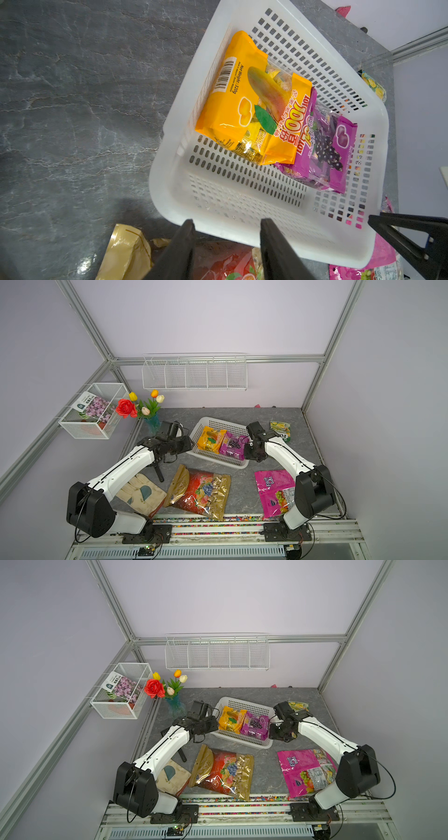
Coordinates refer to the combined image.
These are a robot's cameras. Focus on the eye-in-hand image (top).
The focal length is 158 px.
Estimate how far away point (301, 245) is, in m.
0.195
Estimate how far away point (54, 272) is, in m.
0.173
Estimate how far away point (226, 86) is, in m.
0.196
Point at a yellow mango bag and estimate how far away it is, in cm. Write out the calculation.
Position in the image: (242, 104)
Edges: (240, 155), (276, 66)
Apparent size = √((276 − 240)² + (155 − 66)²) = 96 px
True size ≈ 13.5 cm
Distance from the camera = focal length × true size ÷ apparent size = 158 × 13.5 ÷ 96 = 22.2 cm
